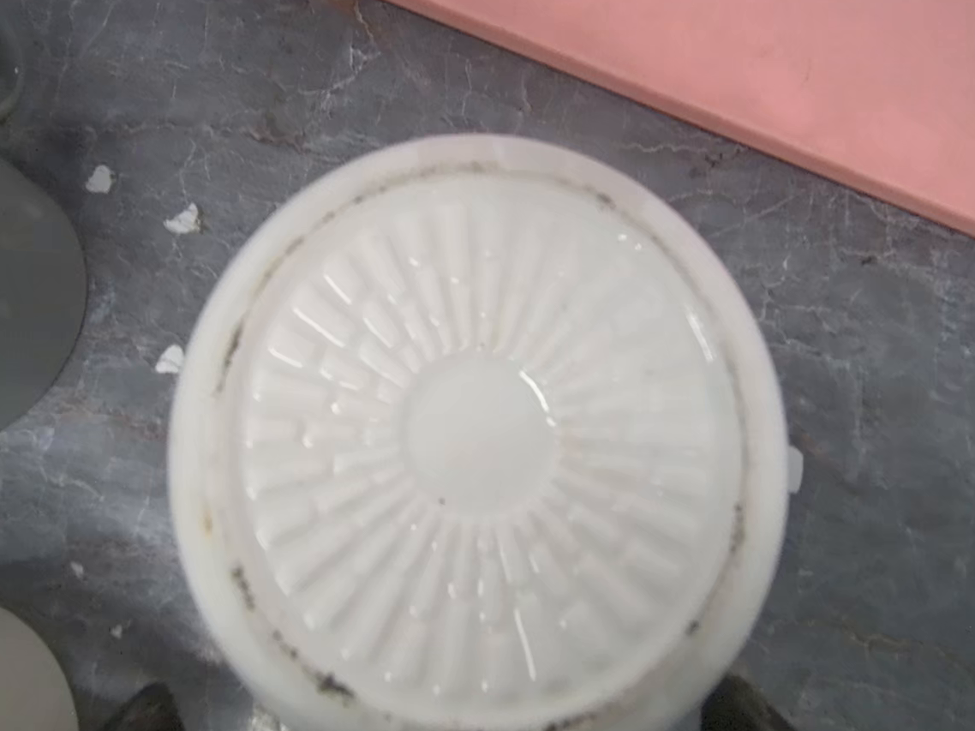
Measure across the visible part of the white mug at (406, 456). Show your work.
Physical size ≈ 8.4 cm
Opposite edges: (203, 314), (719, 676)
Apparent size = √((719 − 203)² + (676 − 314)²) = 630 px
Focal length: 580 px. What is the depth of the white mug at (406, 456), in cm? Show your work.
Depth = focal length × physical size / apparent size = 580 × 8.4 / 630 = 7.7 cm
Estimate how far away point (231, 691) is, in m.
0.156
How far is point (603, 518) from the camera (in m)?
0.079
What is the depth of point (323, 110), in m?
0.183
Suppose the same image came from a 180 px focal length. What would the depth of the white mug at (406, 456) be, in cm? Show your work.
Depth = focal length × physical size / apparent size = 180 × 8.4 / 630 = 2.4 cm
